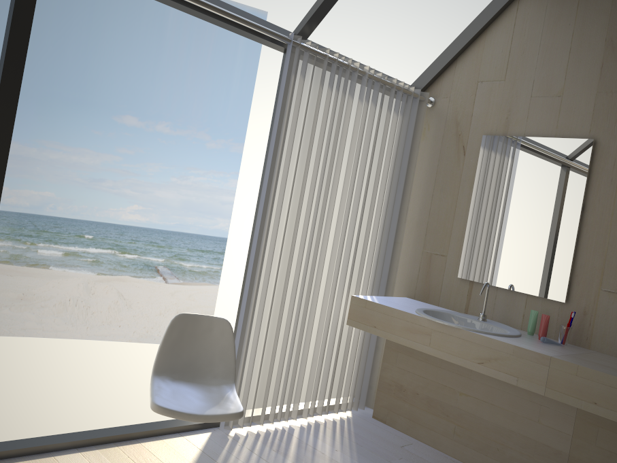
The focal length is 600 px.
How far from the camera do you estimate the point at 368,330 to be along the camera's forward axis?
3.43 meters

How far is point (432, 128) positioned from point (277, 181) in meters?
1.28

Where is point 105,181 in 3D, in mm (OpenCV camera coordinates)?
(-4259, -1060, 12617)

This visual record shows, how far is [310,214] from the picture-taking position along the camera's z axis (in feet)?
10.8

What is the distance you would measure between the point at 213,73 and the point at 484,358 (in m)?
11.6

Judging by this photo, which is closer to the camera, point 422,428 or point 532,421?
point 532,421

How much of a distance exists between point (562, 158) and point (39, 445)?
291 centimetres

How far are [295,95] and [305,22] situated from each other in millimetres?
396

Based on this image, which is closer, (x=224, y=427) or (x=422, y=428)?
(x=224, y=427)

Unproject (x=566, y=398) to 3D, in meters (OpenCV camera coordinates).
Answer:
(1.11, 0.72, 2.61)

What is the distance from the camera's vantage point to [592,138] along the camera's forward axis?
316 cm

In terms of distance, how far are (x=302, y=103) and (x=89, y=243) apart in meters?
10.5

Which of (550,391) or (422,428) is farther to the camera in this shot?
(422,428)

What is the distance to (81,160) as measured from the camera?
12335mm

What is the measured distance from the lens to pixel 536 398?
3.11 meters

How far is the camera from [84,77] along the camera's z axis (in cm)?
1216

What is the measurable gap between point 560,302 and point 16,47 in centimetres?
283

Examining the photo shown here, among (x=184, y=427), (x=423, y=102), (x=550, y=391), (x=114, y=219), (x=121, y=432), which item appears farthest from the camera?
(x=114, y=219)

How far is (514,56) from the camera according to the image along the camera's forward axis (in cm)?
352

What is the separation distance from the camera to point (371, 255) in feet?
12.2

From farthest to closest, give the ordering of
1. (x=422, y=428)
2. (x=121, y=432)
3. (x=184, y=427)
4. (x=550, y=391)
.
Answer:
1. (x=422, y=428)
2. (x=184, y=427)
3. (x=121, y=432)
4. (x=550, y=391)

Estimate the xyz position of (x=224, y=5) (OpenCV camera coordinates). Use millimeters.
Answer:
(-411, -1112, 2913)

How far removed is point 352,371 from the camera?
3.74 metres
